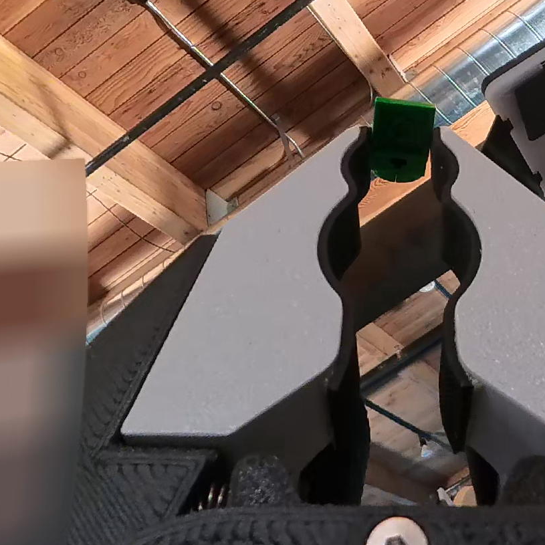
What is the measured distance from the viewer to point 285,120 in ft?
9.36

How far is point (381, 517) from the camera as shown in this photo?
0.06 metres

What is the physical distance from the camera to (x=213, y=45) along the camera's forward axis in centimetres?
253.6

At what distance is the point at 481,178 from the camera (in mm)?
101

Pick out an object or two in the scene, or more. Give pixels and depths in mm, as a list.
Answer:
- small green brick [401,136]: 133 mm

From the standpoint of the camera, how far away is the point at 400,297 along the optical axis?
92.28 inches

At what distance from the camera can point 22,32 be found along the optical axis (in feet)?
8.04

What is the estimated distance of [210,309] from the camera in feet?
0.29
